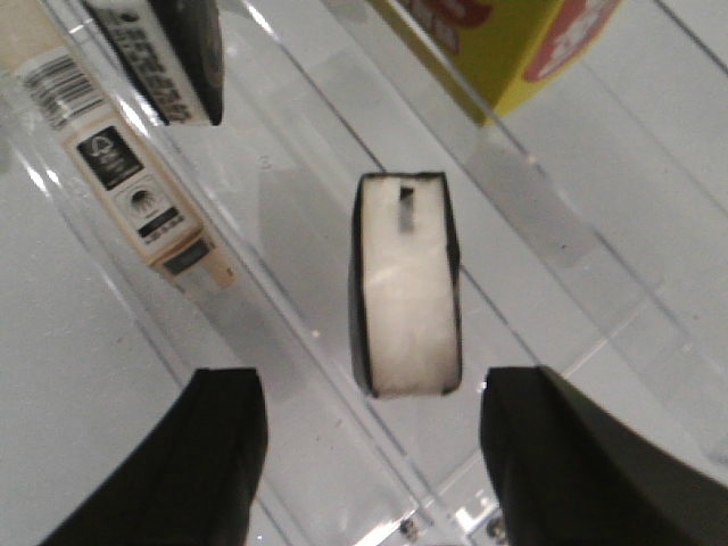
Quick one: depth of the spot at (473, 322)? 291 mm
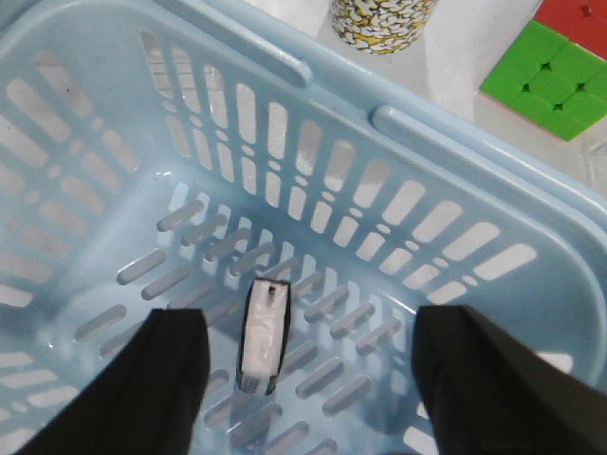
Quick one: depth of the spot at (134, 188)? 353 mm
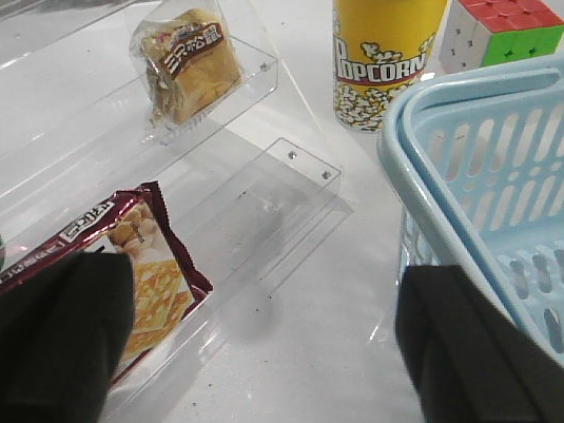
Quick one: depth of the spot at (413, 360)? 101 mm
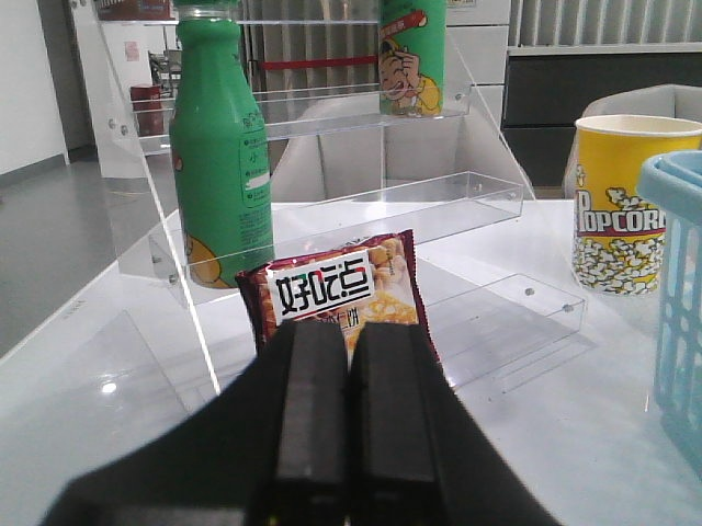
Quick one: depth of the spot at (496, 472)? 73 mm
